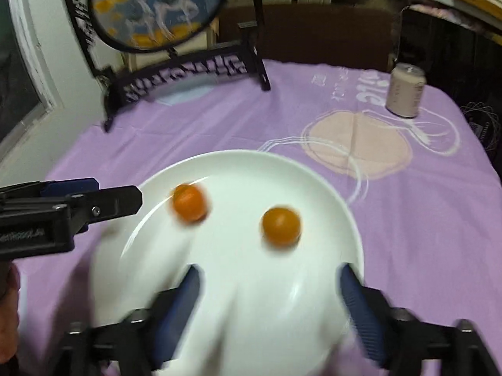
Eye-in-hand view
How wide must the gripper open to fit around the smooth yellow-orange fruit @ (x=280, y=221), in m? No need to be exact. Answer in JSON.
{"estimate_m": 0.03}
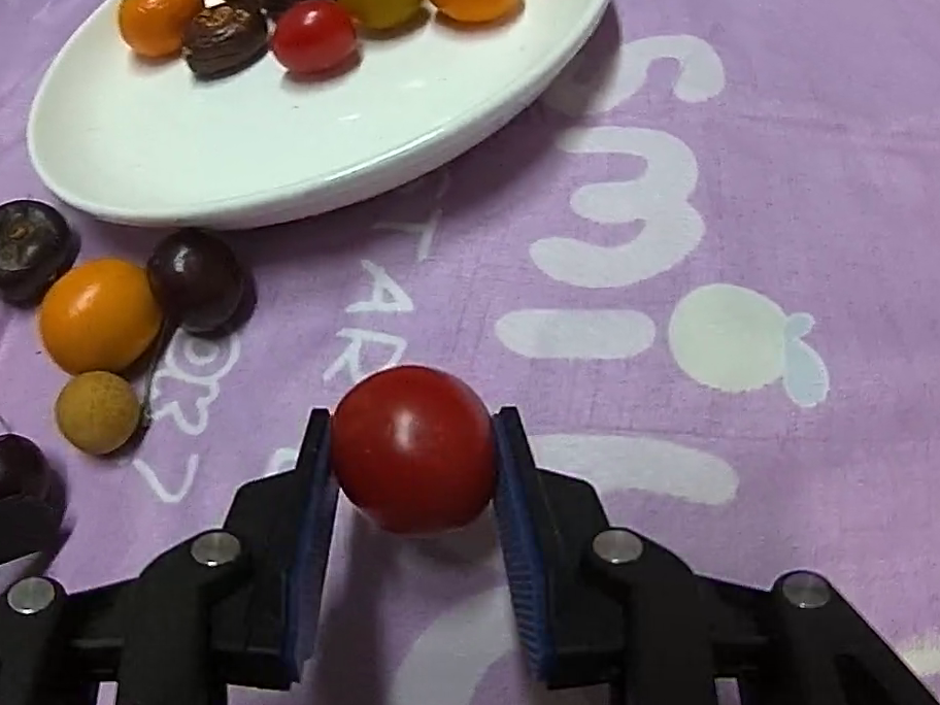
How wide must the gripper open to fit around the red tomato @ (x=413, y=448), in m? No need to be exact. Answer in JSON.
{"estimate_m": 0.03}
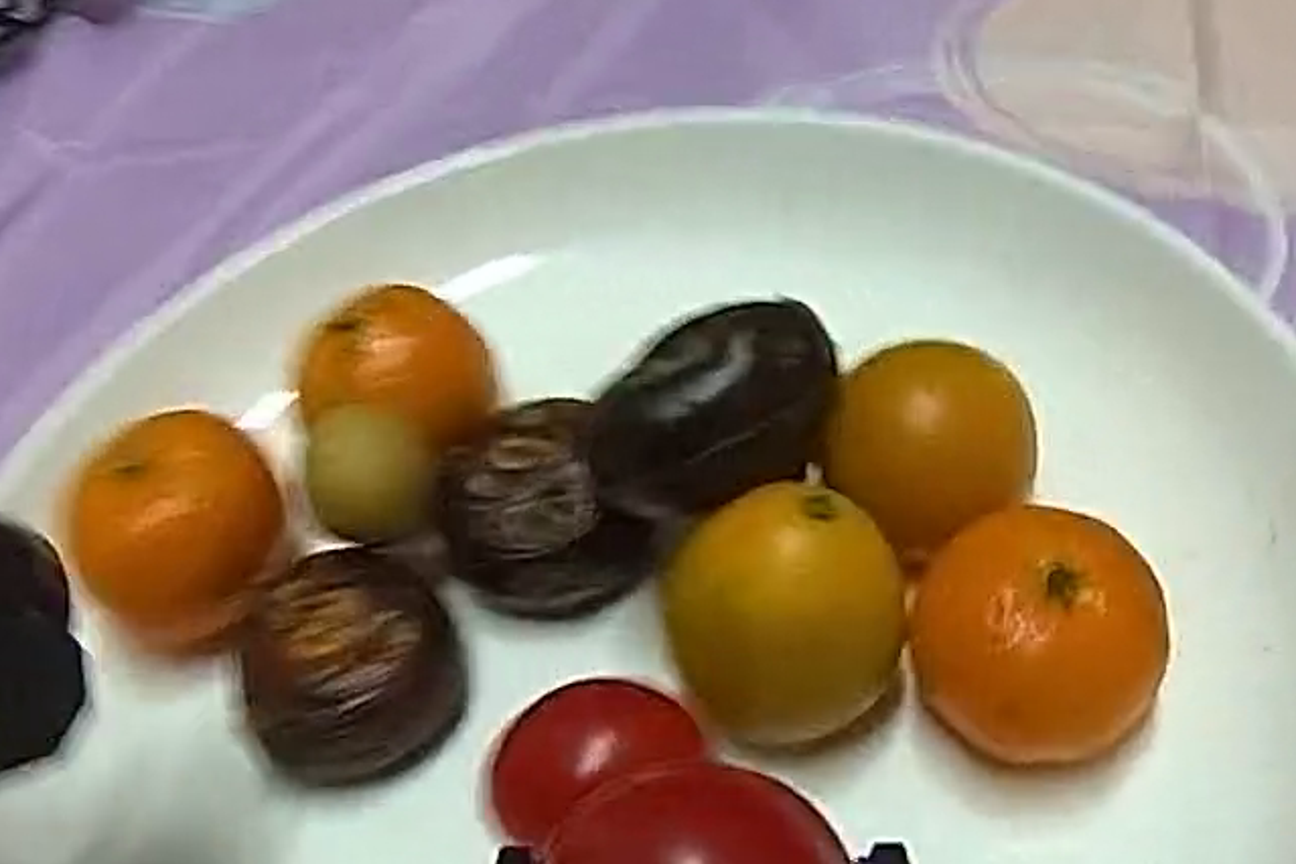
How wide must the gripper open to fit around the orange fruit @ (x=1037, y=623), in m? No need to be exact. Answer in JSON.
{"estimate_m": 0.04}
